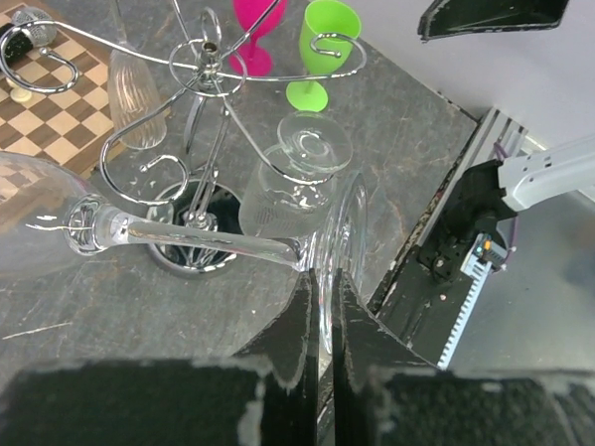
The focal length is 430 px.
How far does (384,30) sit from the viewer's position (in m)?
0.853

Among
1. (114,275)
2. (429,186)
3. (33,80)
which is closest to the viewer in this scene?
(114,275)

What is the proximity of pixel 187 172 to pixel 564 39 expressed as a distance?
0.651 meters

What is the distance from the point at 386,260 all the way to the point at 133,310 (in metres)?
0.363

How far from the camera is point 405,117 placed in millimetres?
790

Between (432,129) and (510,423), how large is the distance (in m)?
0.822

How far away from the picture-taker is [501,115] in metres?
0.846

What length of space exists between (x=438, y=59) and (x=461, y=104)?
0.103 metres

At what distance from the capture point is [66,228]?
0.186m

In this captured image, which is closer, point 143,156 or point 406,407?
point 406,407

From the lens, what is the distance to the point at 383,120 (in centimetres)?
77.5

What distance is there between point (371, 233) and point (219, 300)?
253 mm

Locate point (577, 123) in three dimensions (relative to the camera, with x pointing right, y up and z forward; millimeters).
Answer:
(533, 190, 772)

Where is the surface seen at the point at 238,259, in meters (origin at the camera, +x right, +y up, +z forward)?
(-0.080, -0.052, 0.613)

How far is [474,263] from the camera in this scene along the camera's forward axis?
0.689 metres

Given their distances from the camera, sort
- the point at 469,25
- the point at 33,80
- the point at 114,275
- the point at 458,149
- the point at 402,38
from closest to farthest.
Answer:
the point at 469,25, the point at 114,275, the point at 33,80, the point at 458,149, the point at 402,38

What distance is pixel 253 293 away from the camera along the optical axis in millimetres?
597

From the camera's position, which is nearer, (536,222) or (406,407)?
(406,407)

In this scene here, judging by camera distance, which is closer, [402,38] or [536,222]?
[536,222]

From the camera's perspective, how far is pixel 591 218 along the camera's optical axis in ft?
2.579

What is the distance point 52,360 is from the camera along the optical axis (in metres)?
0.518

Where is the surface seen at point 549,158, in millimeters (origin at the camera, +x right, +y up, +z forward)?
(325, 83, 527)

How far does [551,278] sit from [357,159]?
15.62 inches
